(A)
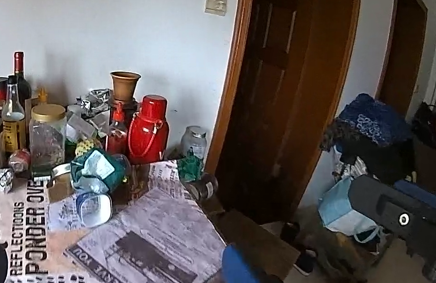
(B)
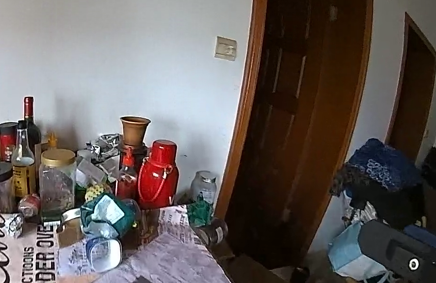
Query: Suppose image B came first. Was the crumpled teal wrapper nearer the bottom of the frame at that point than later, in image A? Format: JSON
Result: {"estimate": "yes"}
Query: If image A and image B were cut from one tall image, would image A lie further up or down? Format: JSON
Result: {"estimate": "down"}
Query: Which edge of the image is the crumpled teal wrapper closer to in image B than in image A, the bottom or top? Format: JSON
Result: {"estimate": "bottom"}
